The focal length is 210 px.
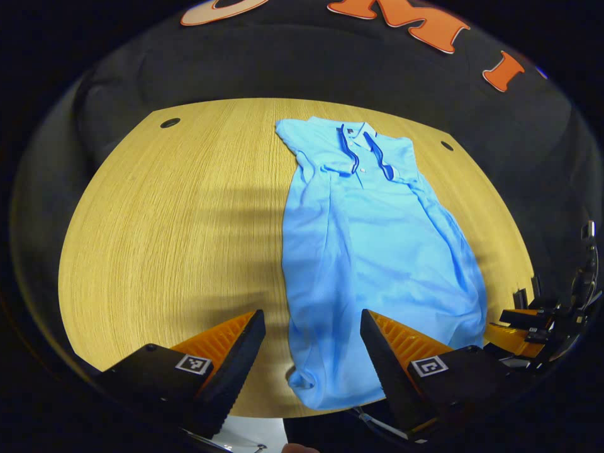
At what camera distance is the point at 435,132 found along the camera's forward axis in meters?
0.559

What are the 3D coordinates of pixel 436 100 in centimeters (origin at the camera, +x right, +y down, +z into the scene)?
(44.3, -49.2, 43.0)

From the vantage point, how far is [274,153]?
335mm

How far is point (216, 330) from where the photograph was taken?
0.342 feet

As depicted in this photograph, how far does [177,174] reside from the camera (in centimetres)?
28.4

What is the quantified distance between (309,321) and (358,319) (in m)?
0.054

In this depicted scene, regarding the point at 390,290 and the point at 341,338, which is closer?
the point at 341,338

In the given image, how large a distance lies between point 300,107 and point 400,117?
365mm

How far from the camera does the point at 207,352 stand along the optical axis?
3.06 inches

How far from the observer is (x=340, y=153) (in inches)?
13.71

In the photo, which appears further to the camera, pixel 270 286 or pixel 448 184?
pixel 448 184

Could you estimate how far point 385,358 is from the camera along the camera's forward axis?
0.078 m

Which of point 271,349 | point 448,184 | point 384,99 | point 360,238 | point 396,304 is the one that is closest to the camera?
point 271,349

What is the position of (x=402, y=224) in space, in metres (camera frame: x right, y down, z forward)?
(0.152, -0.003, 0.278)

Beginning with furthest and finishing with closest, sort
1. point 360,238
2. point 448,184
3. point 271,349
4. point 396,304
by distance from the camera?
point 448,184 → point 360,238 → point 396,304 → point 271,349

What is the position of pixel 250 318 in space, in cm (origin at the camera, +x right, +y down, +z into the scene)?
(-3.9, 7.5, 12.9)

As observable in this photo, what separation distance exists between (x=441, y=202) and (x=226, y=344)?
42.7 centimetres

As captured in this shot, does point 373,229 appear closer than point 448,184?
Yes

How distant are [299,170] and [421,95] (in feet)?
1.819

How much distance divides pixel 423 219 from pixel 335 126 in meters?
0.312

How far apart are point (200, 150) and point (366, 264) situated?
0.358 m

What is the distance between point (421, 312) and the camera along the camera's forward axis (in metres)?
0.204

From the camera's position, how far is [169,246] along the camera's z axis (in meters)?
0.216
